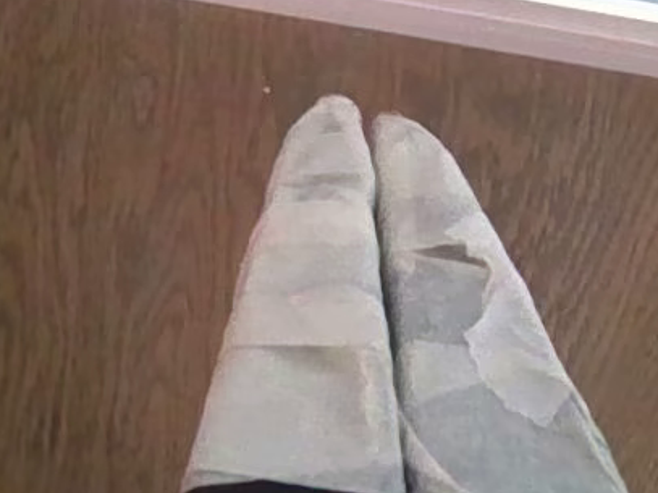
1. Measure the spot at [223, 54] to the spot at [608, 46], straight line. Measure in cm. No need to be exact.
21
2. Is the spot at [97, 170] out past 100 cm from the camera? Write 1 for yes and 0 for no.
0
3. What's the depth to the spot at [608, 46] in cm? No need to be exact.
57
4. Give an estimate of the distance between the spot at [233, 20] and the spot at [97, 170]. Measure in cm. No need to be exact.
11
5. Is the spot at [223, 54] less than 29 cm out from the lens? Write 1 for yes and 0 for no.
0
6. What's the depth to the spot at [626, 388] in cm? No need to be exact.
59
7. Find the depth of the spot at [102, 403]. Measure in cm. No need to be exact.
55
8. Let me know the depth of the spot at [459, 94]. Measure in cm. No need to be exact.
59
